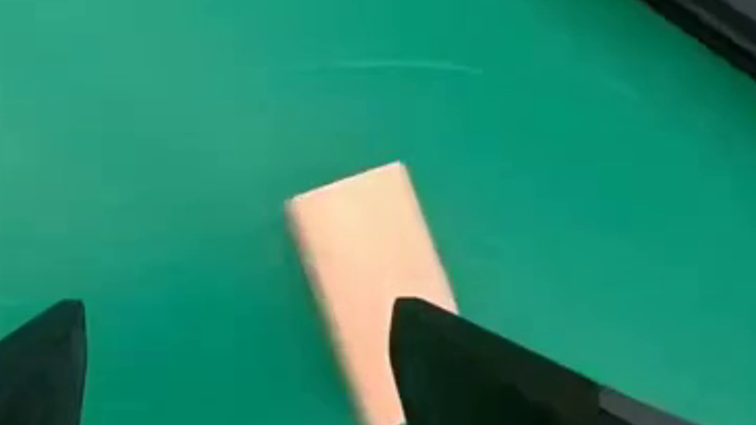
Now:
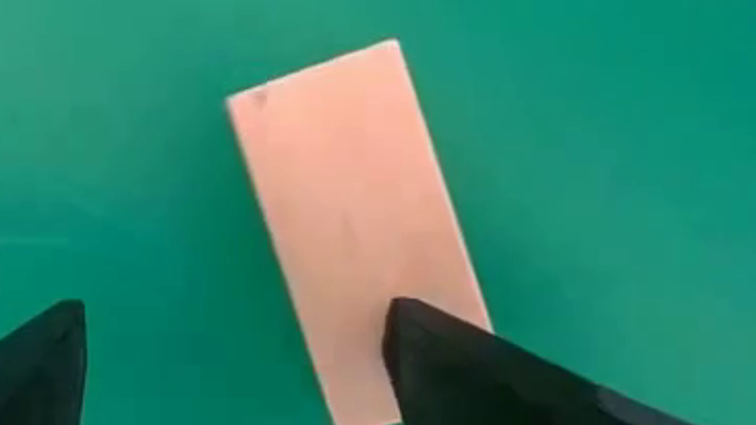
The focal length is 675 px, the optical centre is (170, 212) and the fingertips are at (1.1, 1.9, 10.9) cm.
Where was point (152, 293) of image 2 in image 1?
[225, 340]
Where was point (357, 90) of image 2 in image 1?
[376, 198]
